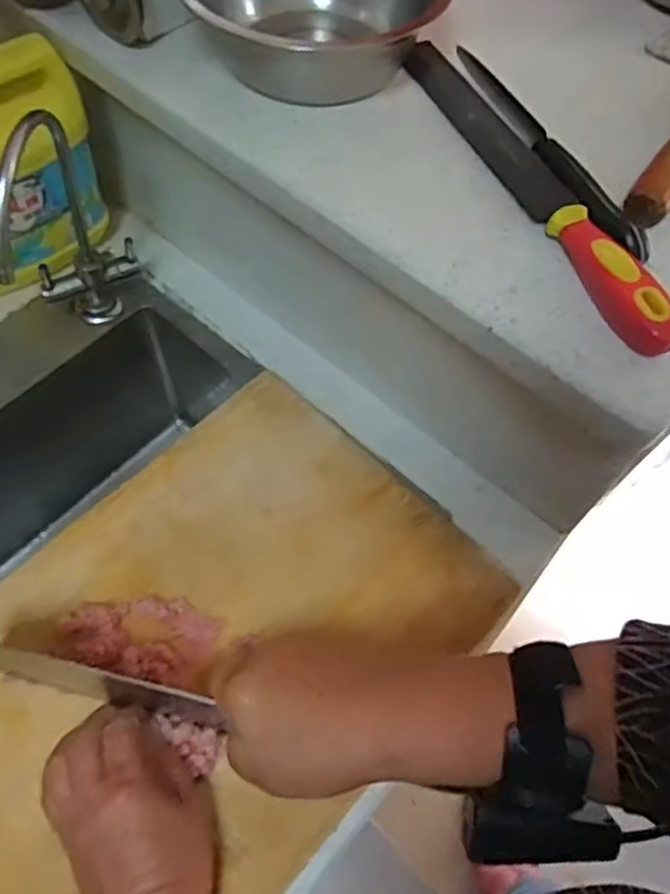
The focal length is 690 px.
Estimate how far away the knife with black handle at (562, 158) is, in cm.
44.5
